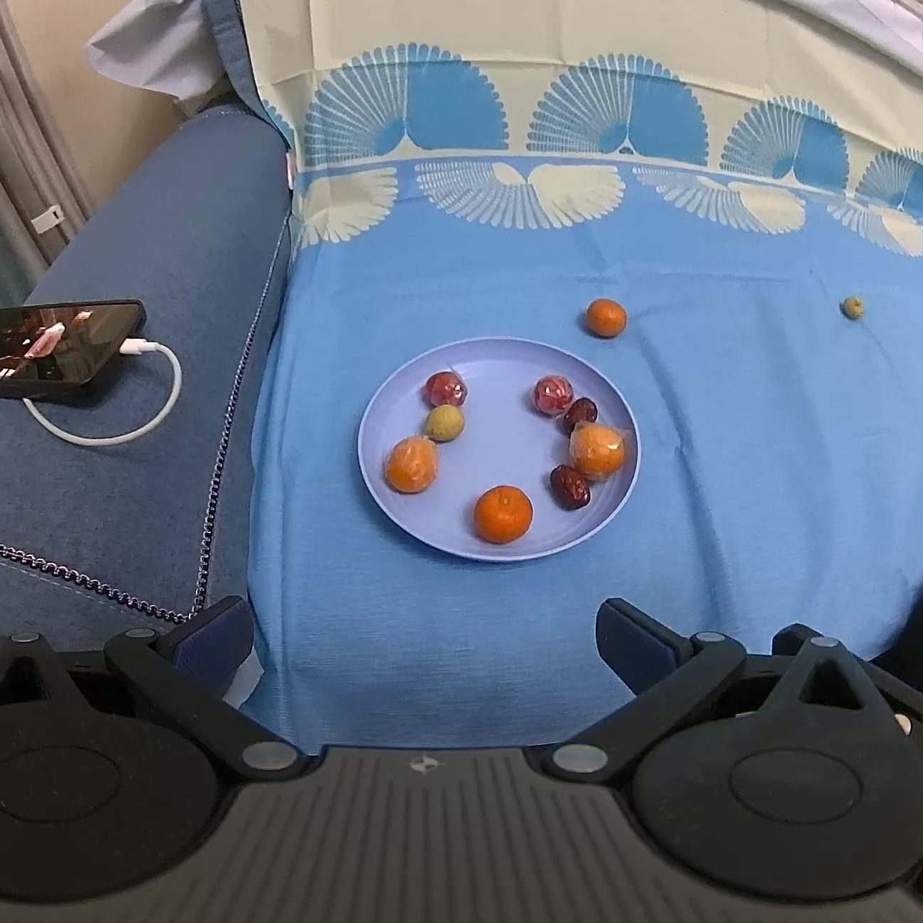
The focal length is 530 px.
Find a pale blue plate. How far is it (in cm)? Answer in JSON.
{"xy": [508, 444], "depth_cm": 39.0}
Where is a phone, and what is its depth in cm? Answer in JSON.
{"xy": [35, 351], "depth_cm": 25.3}
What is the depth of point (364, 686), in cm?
30.1
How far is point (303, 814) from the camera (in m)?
0.049
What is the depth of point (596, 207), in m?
0.577
